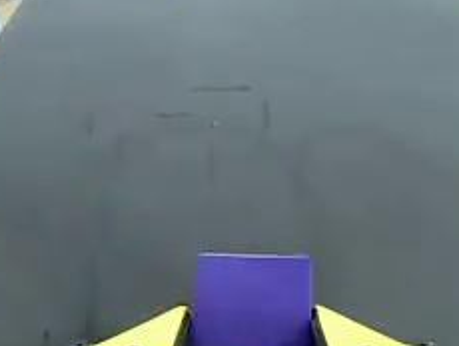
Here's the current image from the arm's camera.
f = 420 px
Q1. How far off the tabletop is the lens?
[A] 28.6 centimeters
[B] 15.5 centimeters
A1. [A] 28.6 centimeters

